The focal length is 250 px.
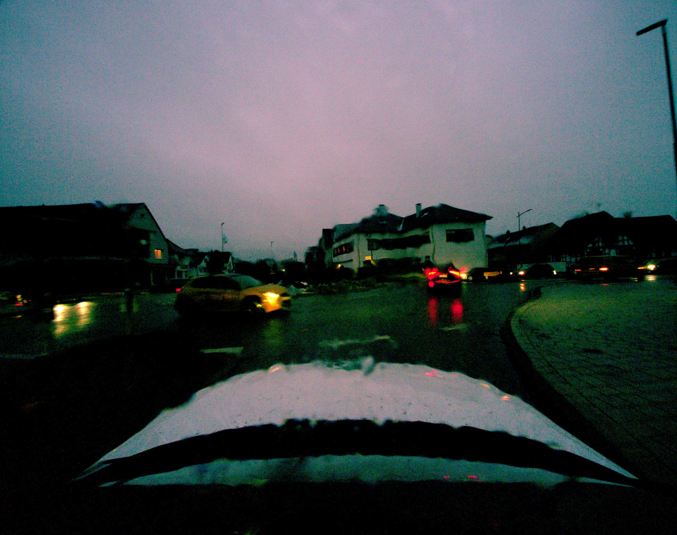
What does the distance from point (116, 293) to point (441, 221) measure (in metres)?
33.9

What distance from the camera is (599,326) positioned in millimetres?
4962

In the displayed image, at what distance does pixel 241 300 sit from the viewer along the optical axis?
8429mm

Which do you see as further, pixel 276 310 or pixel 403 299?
pixel 403 299

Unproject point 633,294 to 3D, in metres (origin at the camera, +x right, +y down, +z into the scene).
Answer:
(9.31, 0.91, 8.13)

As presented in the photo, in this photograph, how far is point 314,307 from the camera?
976cm

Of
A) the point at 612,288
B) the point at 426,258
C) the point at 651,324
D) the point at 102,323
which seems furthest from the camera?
the point at 426,258

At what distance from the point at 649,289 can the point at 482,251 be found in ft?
83.5

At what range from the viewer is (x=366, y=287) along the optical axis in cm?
1632

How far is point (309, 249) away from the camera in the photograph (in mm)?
63769

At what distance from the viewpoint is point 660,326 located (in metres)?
4.79

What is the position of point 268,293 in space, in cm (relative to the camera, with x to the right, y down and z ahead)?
(-252, 92, 857)

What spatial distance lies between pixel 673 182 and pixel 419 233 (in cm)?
2866

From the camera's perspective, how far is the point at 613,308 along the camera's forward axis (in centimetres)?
626

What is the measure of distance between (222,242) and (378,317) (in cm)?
3090

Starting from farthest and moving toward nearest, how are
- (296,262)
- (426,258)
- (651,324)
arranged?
(426,258)
(296,262)
(651,324)

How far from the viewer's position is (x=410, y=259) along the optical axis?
3862cm

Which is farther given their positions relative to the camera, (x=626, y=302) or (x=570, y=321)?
(x=626, y=302)

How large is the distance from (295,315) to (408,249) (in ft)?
109

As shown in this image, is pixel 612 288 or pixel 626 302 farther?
pixel 612 288

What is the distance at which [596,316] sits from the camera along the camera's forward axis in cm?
569

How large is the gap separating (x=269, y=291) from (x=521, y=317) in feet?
24.1

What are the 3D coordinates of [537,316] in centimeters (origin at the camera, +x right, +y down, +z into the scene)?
(469, 121, 613)
